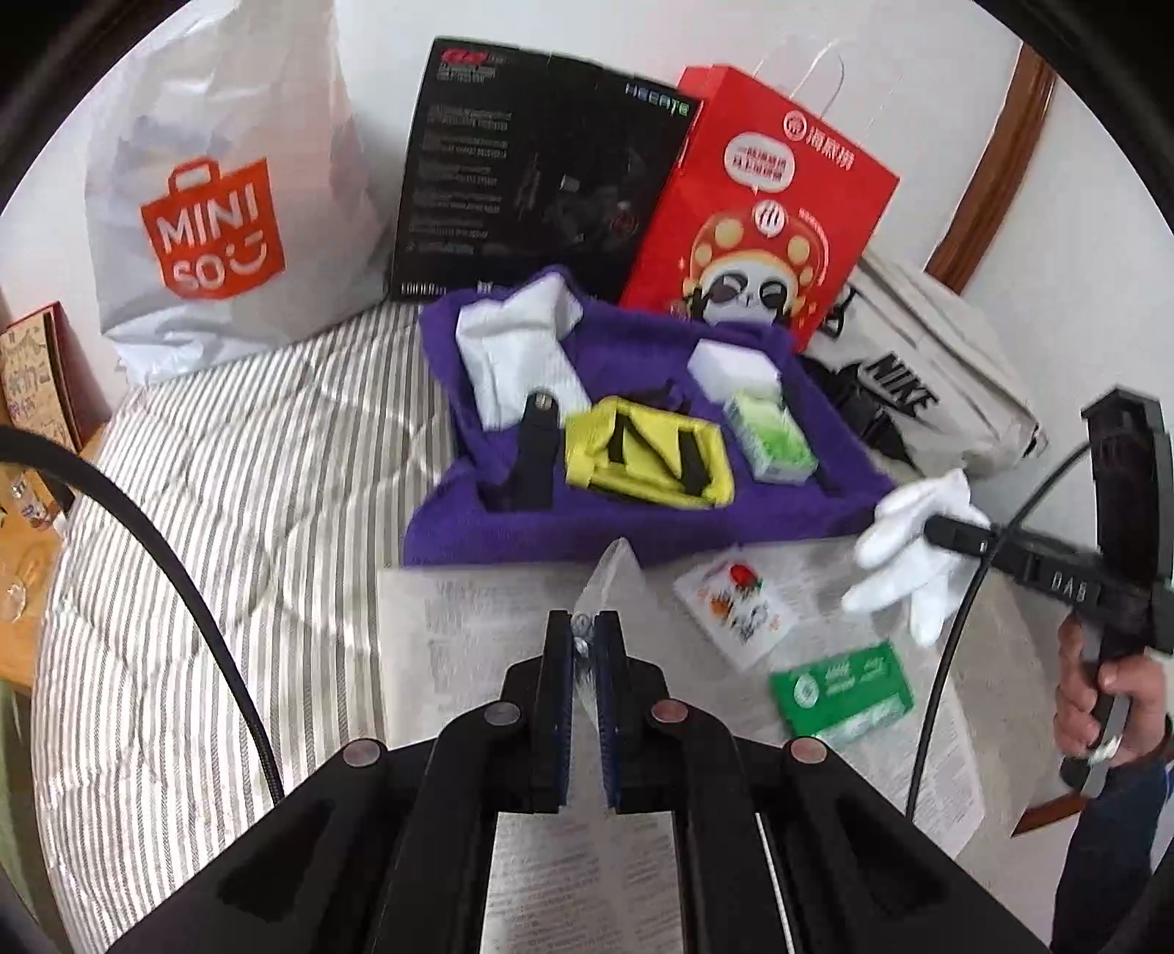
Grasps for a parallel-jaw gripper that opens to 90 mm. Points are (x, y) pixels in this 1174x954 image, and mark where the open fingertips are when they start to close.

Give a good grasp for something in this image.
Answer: [[219, 719], [314, 744]]

